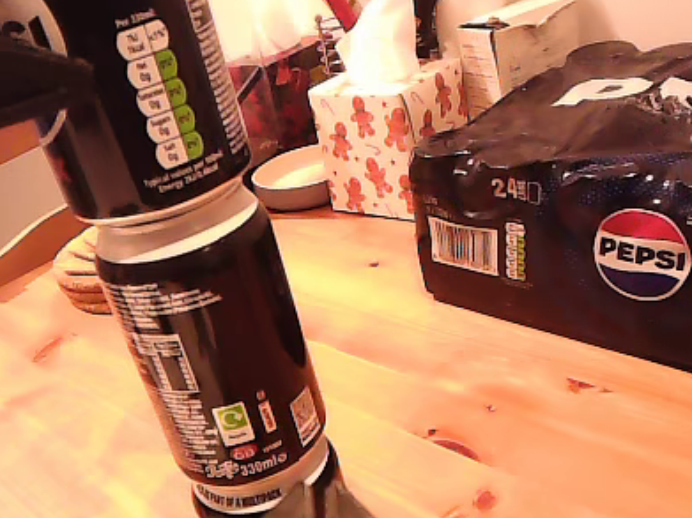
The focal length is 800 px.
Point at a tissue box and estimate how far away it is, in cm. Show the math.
Position in the image: (370, 131)
Edges: (385, 86), (406, 218)
Size in the image = √((406 − 385)² + (218 − 86)²) = 134 px
Real size ≈ 12.2 cm
Distance = focal length × real size ÷ size in the image = 800 × 12.2 ÷ 134 = 72.8 cm
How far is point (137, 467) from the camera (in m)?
0.53
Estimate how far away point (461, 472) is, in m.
0.45
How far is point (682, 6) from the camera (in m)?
0.66
